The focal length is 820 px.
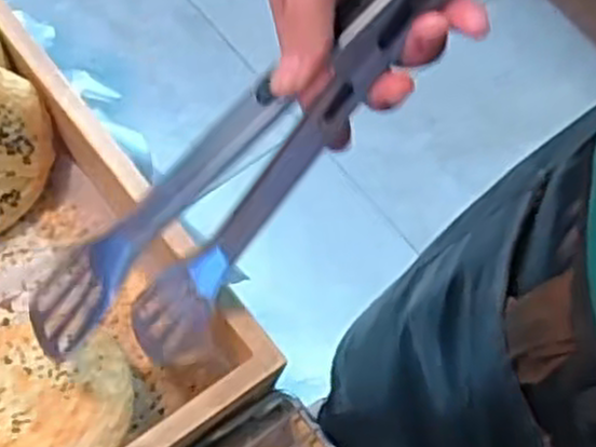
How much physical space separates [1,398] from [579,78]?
4.850 ft

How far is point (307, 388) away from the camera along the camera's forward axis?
1.338 metres

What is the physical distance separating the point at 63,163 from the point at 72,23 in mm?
1133

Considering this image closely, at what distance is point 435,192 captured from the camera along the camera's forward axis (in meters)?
1.722

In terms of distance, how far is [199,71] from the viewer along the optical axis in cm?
155.9

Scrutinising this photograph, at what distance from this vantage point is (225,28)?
162.1cm

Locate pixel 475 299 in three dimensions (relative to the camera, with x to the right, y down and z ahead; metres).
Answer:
(0.112, 0.050, 0.554)

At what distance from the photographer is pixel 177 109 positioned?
4.981ft

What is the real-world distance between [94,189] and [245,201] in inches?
6.28

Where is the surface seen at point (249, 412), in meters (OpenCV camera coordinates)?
(-0.026, 0.104, 0.445)

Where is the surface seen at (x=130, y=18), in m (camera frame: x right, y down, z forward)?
(-0.328, -0.397, 1.605)

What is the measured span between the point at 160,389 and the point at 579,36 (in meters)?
1.389

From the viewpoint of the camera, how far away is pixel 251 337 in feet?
1.382

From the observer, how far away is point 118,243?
36.8 centimetres

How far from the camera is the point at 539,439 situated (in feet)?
1.496

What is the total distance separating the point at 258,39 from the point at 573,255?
1.262 metres

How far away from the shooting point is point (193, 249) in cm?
42.8
